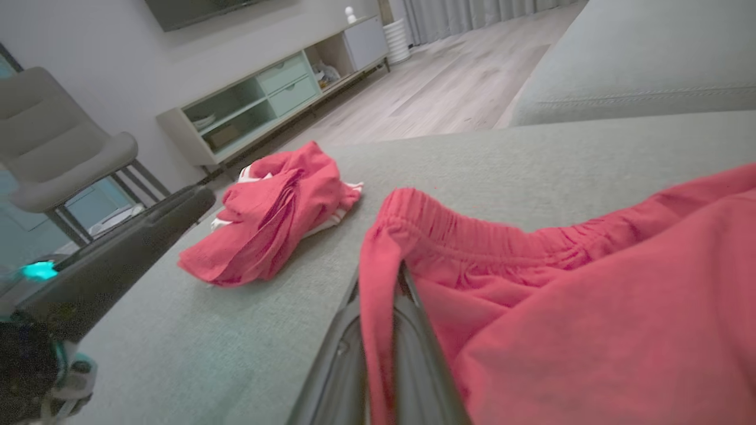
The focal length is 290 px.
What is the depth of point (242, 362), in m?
0.198
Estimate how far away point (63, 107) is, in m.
1.096
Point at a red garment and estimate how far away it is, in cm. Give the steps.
Position in the image: (279, 205)
Endpoints: (197, 277), (332, 159)
Span in the image = sqrt((332 - 197)**2 + (277 - 159)**2) = 179 px
Physical span ~ 16.7 cm
Distance from the camera = focal length * physical span / span in the image = 290 * 16.7 / 179 = 27.1 cm
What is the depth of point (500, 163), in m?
0.259
